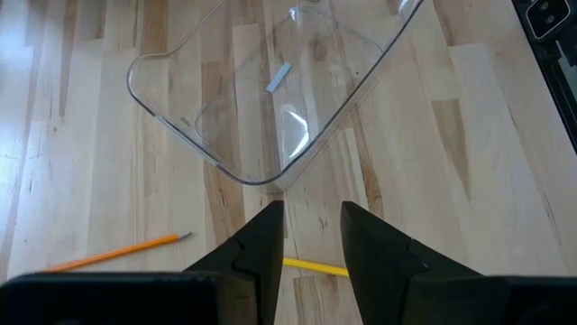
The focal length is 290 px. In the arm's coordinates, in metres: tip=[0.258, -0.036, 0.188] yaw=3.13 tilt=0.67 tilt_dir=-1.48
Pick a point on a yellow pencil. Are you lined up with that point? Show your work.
Yellow pencil: at (315, 265)
Spot straight below the gripper: (317, 244)
Error right in the image ≈ -0.002 m
Error up in the image ≈ -0.021 m
Image right, in the arm's axes = (cos(yaw), sin(yaw)) = (cos(3.13), sin(3.13)) = (-1.000, 0.012)
Image up, in the arm's axes = (-sin(yaw), cos(yaw)) = (-0.012, -1.000)
Move = error right * image right + error up * image up = -0.002 * (-1.000, 0.012) + (-0.021) * (-0.012, -1.000) = (0.002, 0.021) m
Target = tip + move = (0.258, -0.036) + (0.002, 0.021) = (0.260, -0.015) m
Distance to move = sqrt(0.002^2 + 0.021^2) = 0.021 m
Lined up (within 0.02 m)? 0.021 >= 0.02, so no
